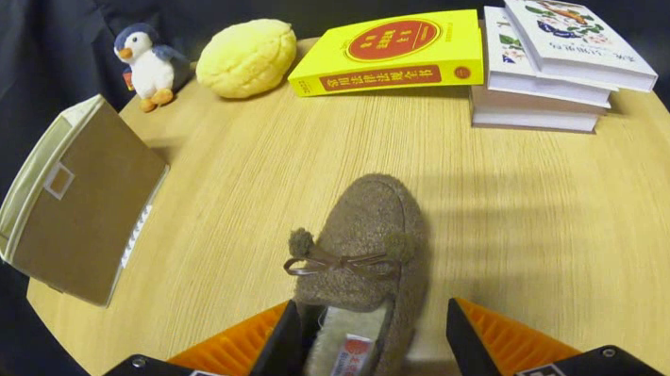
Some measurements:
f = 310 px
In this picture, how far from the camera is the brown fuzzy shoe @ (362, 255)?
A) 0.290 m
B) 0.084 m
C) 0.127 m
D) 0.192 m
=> D) 0.192 m
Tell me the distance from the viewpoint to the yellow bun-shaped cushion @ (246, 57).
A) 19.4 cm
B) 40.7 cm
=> B) 40.7 cm
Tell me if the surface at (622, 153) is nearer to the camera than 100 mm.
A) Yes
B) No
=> B) No
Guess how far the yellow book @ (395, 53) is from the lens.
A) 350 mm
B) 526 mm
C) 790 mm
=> A) 350 mm
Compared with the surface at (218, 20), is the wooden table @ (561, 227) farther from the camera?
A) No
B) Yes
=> A) No
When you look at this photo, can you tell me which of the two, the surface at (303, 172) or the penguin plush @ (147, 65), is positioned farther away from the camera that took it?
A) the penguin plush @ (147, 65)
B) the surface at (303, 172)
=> A) the penguin plush @ (147, 65)
